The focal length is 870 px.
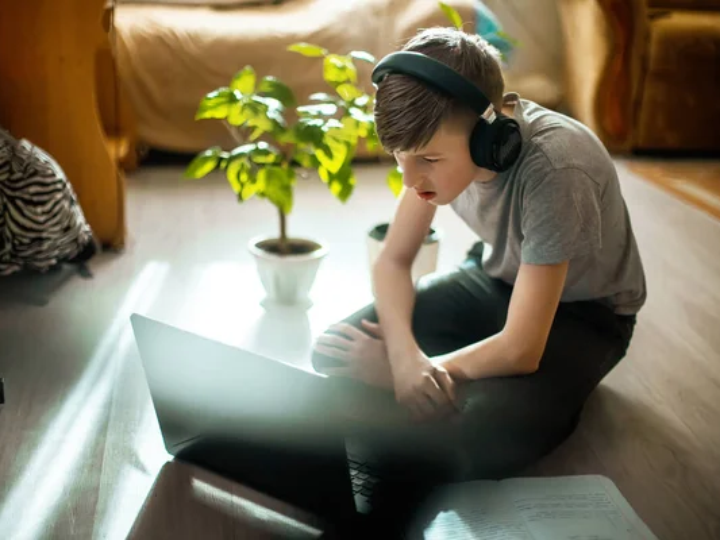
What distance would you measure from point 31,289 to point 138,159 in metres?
1.04

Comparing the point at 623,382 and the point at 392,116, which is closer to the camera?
the point at 392,116

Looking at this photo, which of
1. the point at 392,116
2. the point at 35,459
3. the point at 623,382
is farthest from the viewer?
the point at 623,382

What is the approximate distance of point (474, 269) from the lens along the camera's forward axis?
152cm

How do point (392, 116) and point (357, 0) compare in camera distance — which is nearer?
point (392, 116)

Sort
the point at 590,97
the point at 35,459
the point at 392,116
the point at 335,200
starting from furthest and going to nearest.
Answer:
the point at 590,97 > the point at 335,200 > the point at 35,459 > the point at 392,116

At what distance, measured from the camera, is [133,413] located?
1445mm

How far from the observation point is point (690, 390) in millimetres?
1592

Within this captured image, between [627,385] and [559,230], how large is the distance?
57 centimetres

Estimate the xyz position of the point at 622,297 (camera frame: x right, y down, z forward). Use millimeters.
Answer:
(416, 44, 1386)

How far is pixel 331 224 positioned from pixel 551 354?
1.15m

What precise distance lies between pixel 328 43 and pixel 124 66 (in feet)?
2.08

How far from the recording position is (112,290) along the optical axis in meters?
1.89

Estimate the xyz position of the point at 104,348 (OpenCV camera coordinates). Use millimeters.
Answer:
(-483, 149, 1648)

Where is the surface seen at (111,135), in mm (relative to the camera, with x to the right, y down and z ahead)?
(-728, -394, 2554)

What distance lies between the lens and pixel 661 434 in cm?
145

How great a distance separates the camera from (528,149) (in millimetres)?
1198

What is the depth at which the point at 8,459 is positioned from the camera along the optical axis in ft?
4.29

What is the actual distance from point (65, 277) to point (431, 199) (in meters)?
1.07

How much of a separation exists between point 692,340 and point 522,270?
756 millimetres

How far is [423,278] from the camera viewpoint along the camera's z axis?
154 cm

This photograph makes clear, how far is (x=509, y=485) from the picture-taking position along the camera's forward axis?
1230 millimetres

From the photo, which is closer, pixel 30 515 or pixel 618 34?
pixel 30 515
